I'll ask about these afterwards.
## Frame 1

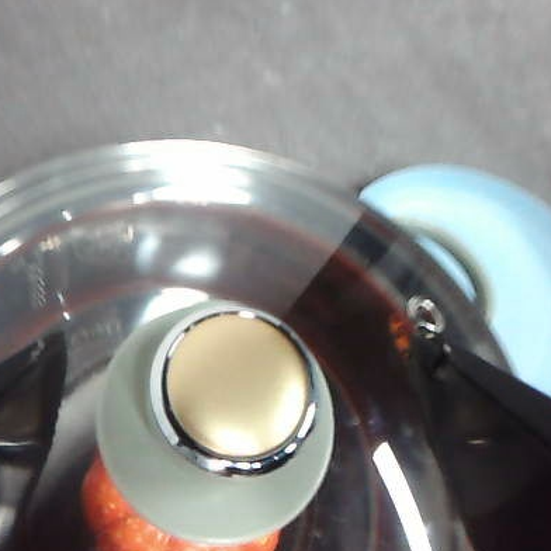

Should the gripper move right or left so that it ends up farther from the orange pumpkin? right
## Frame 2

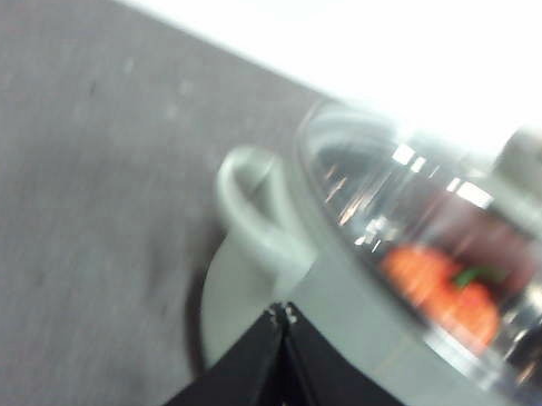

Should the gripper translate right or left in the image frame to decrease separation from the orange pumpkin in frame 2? right
